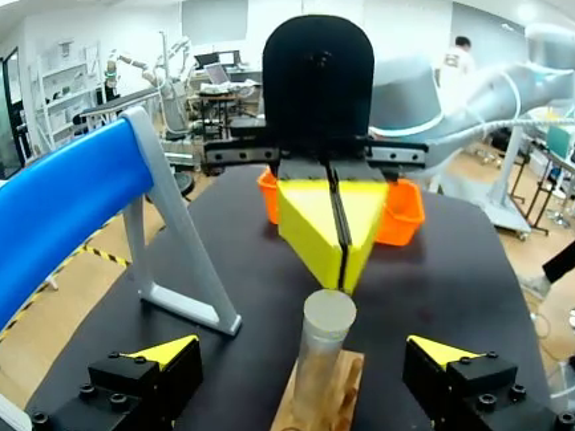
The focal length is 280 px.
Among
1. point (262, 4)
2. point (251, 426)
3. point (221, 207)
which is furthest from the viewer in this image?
point (262, 4)

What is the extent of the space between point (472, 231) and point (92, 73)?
16.874ft

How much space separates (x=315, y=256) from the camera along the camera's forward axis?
0.317 feet

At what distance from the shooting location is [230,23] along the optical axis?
15.107ft

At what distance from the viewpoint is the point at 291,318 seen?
0.355m

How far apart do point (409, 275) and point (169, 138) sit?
8.811ft

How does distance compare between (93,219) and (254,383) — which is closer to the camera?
(93,219)

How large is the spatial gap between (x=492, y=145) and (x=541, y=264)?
10.453ft

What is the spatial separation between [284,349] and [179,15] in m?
6.825

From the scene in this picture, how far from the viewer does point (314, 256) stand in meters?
0.097

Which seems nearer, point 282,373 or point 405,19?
point 282,373

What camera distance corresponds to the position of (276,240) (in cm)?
49.3

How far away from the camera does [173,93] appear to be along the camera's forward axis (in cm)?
244.1

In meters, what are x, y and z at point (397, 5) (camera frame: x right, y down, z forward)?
(1.834, -3.723, 3.633)

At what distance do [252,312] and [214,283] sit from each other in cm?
9.2

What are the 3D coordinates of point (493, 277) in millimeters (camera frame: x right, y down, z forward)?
(374, 107, 405)

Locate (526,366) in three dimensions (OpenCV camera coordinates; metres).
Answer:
(0.341, 0.209, 0.248)

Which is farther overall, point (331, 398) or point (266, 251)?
point (266, 251)

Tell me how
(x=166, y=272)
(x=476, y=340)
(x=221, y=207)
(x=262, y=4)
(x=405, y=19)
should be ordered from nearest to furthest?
(x=476, y=340) < (x=166, y=272) < (x=221, y=207) < (x=405, y=19) < (x=262, y=4)

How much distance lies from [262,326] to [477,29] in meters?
5.764

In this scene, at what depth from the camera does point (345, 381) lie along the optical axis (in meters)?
0.263

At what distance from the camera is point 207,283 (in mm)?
294

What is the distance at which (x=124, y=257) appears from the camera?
5.155 feet
